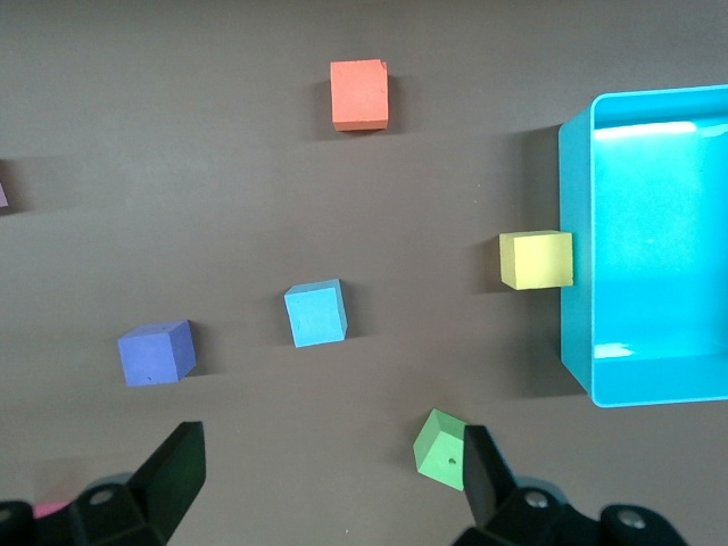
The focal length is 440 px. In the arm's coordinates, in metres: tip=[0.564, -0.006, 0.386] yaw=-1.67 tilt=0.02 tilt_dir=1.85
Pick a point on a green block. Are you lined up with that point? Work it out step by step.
Green block: at (440, 440)
Going straight down, the gripper lands at: (362, 283)
Offset right in the picture: about 0.091 m
Offset up in the picture: about -0.182 m
Picture right, in the arm's axes = (cos(yaw), sin(yaw)) = (cos(-1.67), sin(-1.67)) = (-0.099, -0.995)
Picture up, in the arm's axes = (-sin(yaw), cos(yaw)) = (0.995, -0.099)
Move = offset right * picture right + offset up * picture up = 0.091 * (-0.099, -0.995) + (-0.182) * (0.995, -0.099) = (-0.190, -0.073) m
Target = tip + move = (0.564, -0.006) + (-0.190, -0.073) = (0.374, -0.079) m
Length of the move = sqrt((-0.190)^2 + (-0.073)^2) = 0.204 m
Lined up (within 0.02 m)? 0.204 >= 0.02, so no
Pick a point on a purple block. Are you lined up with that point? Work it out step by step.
Purple block: at (157, 352)
Going straight down, the gripper lands at: (362, 283)
Offset right in the picture: about -0.237 m
Offset up in the picture: about -0.070 m
Picture right, in the arm's axes = (cos(yaw), sin(yaw)) = (cos(-1.67), sin(-1.67)) = (-0.099, -0.995)
Picture up, in the arm's axes = (-sin(yaw), cos(yaw)) = (0.995, -0.099)
Move = offset right * picture right + offset up * picture up = -0.237 * (-0.099, -0.995) + (-0.070) * (0.995, -0.099) = (-0.046, 0.243) m
Target = tip + move = (0.564, -0.006) + (-0.046, 0.243) = (0.518, 0.237) m
Length of the move = sqrt((-0.046)^2 + 0.243^2) = 0.247 m
Lined up (within 0.02 m)? 0.247 >= 0.02, so no
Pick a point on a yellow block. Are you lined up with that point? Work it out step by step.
Yellow block: at (537, 258)
Going straight down, the gripper lands at: (362, 283)
Offset right in the picture: about 0.193 m
Offset up in the picture: about 0.035 m
Picture right, in the arm's axes = (cos(yaw), sin(yaw)) = (cos(-1.67), sin(-1.67)) = (-0.099, -0.995)
Picture up, in the arm's axes = (-sin(yaw), cos(yaw)) = (0.995, -0.099)
Move = offset right * picture right + offset up * picture up = 0.193 * (-0.099, -0.995) + 0.035 * (0.995, -0.099) = (0.016, -0.196) m
Target = tip + move = (0.564, -0.006) + (0.016, -0.196) = (0.580, -0.202) m
Length of the move = sqrt(0.016^2 + (-0.196)^2) = 0.197 m
Lined up (within 0.02 m)? 0.197 >= 0.02, so no
